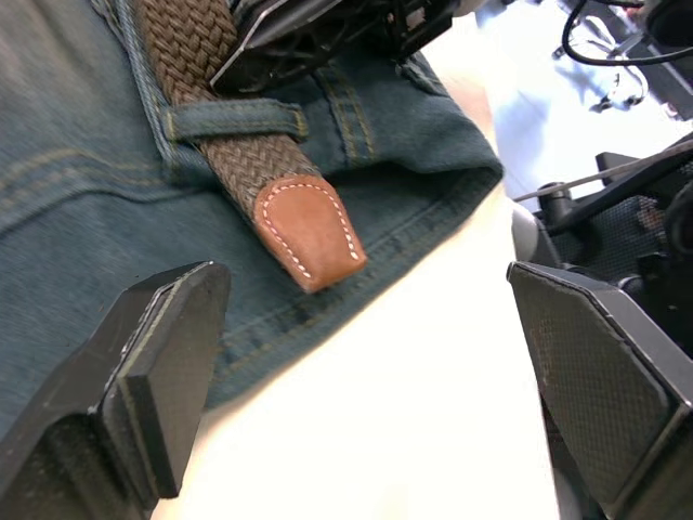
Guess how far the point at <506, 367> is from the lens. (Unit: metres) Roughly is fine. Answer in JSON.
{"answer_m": 0.19}

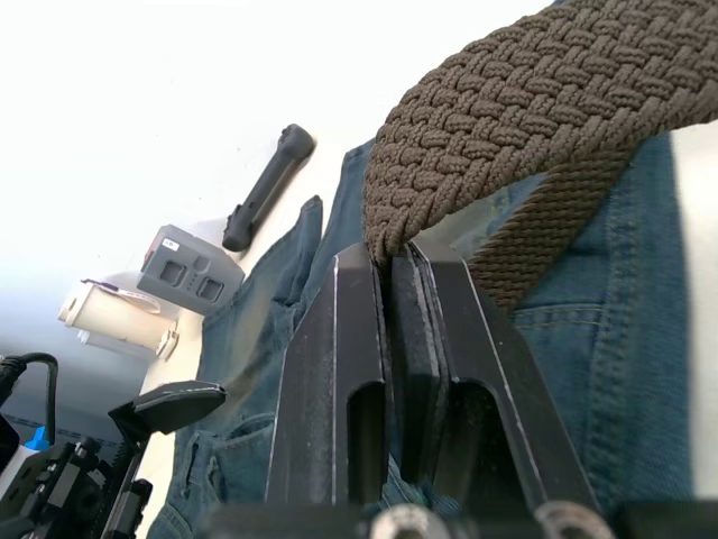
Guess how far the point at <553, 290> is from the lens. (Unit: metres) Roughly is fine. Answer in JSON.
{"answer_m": 0.19}

